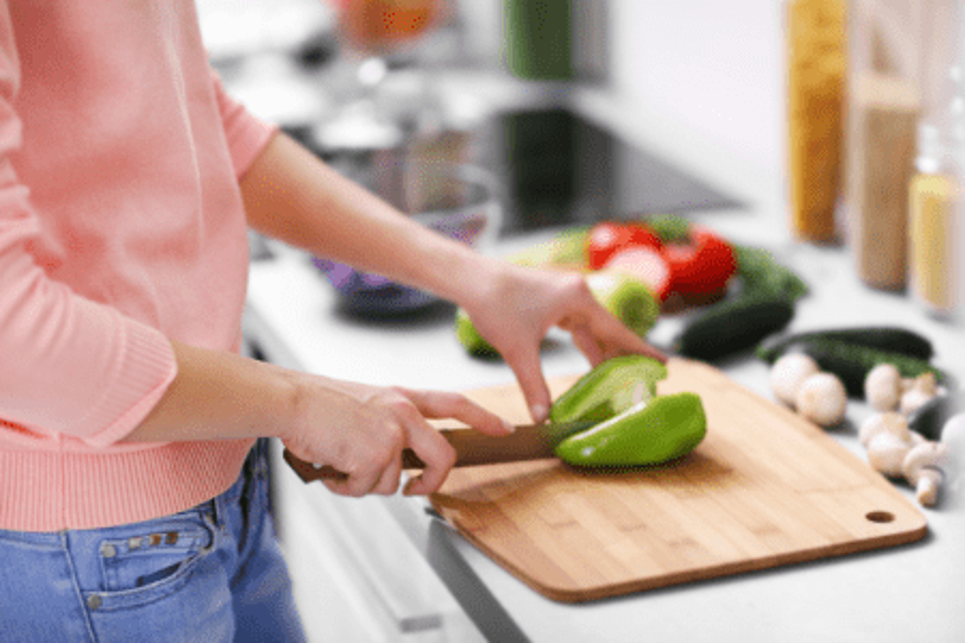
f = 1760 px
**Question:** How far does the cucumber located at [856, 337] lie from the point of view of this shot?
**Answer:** ~131.1 centimeters

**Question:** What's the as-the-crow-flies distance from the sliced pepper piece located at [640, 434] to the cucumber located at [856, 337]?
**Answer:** ~25.7 centimeters

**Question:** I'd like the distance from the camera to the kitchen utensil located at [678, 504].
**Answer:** ~109.7 centimeters

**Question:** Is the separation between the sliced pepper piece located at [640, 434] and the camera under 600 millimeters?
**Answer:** no

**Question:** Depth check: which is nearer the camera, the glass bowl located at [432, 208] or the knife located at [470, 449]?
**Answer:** the knife

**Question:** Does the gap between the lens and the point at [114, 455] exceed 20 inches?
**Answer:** yes

